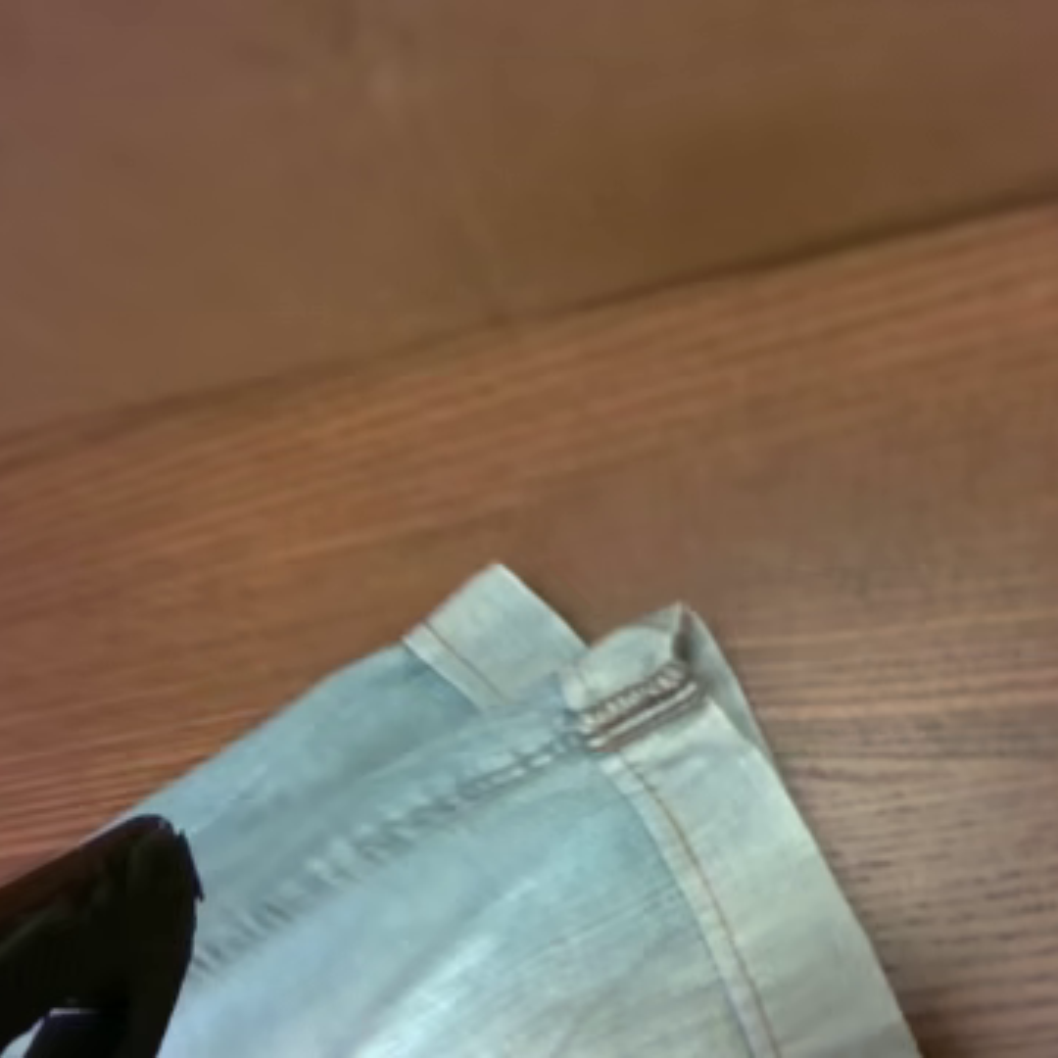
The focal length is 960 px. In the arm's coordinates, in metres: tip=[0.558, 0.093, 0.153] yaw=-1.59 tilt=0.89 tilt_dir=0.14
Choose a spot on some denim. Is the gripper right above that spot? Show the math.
Denim: pixel (515, 877)
Where the gripper would land: (763, 933)
Gap right in the picture ≈ -0.065 m
Gap up in the picture ≈ 0.015 m
Picture right, in the arm's axes = (cos(yaw), sin(yaw)) = (cos(-1.59), sin(-1.59)) = (-0.019, -1.000)
Picture up, in the arm's axes = (-sin(yaw), cos(yaw)) = (1.000, -0.019)
Move = gap right · picture right + gap up · picture up = -0.065 · (-0.019, -1.000) + 0.015 · (1.000, -0.019) = (0.016, 0.065) m
New position = tip + move = (0.558, 0.093) + (0.016, 0.065) = (0.574, 0.158) m
Length of the move = √(0.016² + 0.065²) = 0.067 m
Lined up (within 0.02 m)? 0.067 ≥ 0.02, so no
